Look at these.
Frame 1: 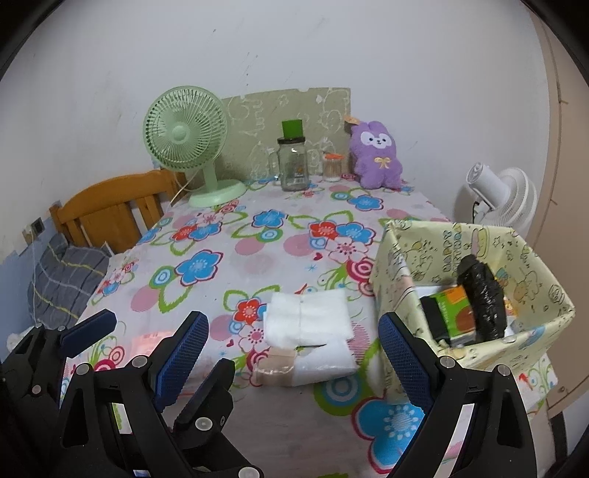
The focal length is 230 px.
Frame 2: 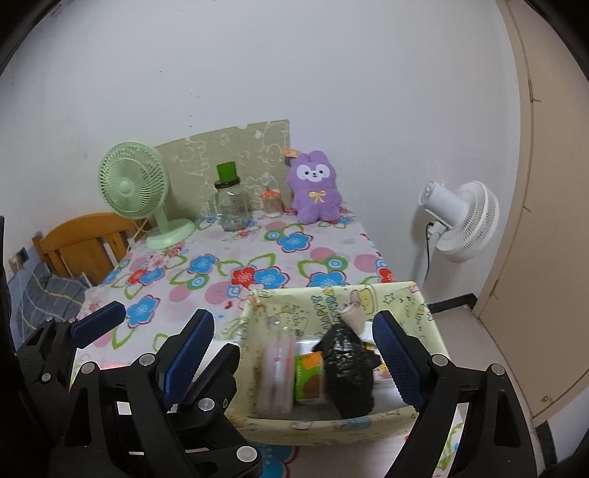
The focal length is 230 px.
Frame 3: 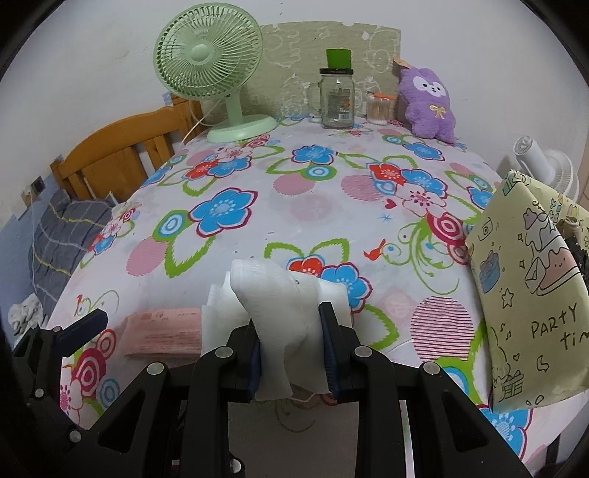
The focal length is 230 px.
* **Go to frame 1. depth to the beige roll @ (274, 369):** 0.18 metres
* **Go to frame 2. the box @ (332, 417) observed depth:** 0.19 metres
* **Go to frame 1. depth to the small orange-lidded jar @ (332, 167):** 0.60 metres
